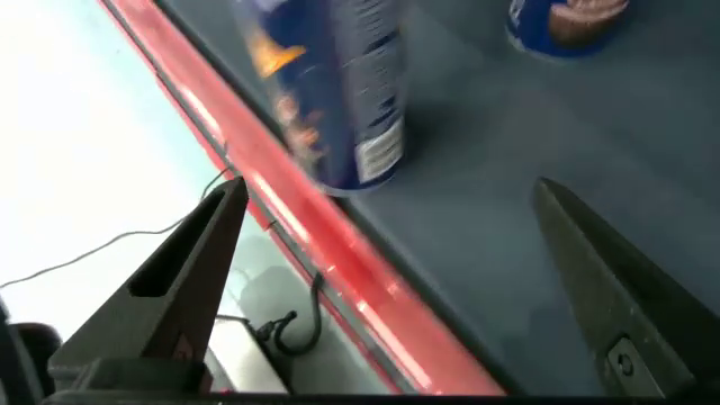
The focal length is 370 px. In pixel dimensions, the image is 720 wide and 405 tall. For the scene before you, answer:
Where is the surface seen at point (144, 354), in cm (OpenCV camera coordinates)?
(-3.9, 2.7, 6.7)

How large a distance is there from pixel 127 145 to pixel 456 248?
141.5 cm

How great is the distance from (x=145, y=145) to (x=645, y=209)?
56.38 inches

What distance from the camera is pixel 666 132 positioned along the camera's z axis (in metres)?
0.208

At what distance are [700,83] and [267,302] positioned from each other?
1.035m

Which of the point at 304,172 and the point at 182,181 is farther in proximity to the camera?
the point at 182,181

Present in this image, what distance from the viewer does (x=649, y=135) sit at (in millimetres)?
207

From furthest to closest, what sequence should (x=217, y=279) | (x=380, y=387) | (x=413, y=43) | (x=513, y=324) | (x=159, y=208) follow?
(x=159, y=208)
(x=380, y=387)
(x=413, y=43)
(x=513, y=324)
(x=217, y=279)

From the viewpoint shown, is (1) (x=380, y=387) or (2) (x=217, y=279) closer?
(2) (x=217, y=279)

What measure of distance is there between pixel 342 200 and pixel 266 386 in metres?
0.843

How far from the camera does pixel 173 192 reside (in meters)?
1.230

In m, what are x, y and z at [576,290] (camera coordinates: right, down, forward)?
(0.056, 0.023, 0.097)

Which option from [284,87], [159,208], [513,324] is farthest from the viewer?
[159,208]

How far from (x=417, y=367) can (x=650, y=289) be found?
130mm

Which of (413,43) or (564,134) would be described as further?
(413,43)

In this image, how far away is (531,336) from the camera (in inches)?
6.52

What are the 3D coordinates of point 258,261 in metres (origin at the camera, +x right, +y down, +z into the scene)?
(-0.307, 0.175, 1.124)

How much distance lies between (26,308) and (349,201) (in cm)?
137.3

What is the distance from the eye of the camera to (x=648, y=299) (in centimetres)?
7.6

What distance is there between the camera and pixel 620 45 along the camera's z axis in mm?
235

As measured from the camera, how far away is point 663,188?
19.3 centimetres

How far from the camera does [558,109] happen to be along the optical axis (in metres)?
0.218

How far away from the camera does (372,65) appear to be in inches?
5.23
